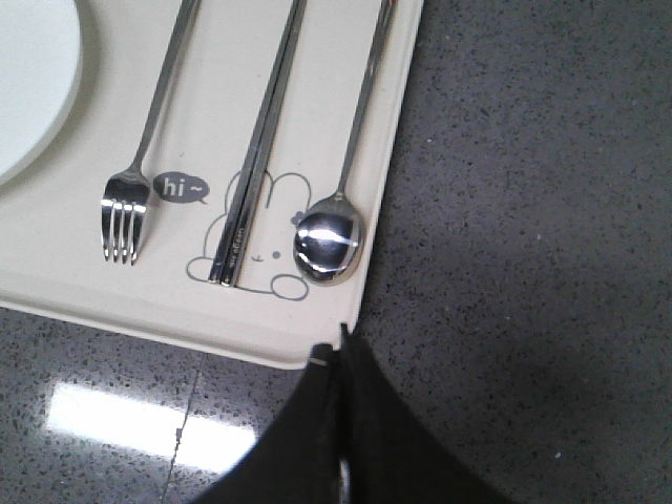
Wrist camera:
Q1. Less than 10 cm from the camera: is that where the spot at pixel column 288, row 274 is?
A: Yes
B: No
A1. B

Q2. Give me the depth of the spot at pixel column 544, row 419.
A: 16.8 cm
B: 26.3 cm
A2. B

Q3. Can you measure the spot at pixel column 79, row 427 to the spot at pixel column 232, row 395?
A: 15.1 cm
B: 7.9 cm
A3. B

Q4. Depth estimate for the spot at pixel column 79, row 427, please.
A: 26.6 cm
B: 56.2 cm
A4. A

